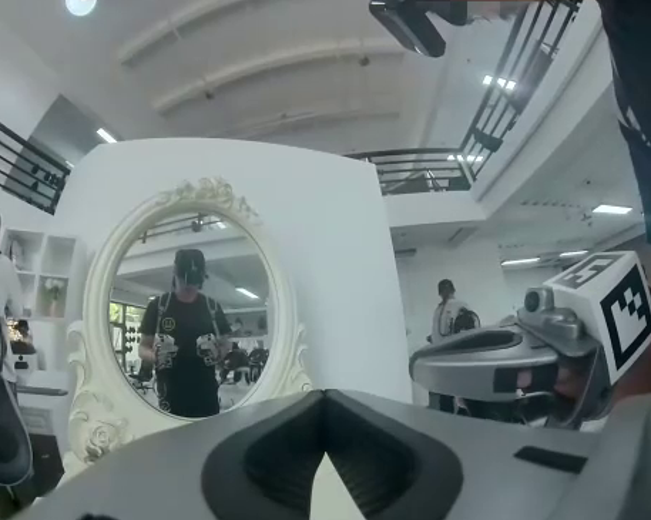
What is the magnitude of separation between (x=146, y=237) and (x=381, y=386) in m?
0.970

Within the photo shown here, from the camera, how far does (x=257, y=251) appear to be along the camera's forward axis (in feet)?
2.315

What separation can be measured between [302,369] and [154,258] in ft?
1.869

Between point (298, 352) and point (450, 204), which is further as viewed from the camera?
point (450, 204)

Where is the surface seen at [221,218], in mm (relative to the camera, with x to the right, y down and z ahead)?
(-334, -140, 655)

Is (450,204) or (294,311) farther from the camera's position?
(450,204)

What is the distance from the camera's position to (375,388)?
0.733m

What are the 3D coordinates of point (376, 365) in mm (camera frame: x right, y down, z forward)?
(211, 421, 791)

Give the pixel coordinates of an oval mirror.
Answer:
(188, 311)

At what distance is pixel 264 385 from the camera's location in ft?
1.722

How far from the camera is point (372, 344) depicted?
0.827 m

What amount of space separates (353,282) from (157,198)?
775mm

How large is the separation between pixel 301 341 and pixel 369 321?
1.107 feet

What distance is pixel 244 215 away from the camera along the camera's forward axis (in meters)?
0.682

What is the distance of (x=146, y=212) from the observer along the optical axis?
0.508 meters

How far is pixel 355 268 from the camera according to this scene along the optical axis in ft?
3.108

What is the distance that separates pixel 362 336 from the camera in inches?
32.22
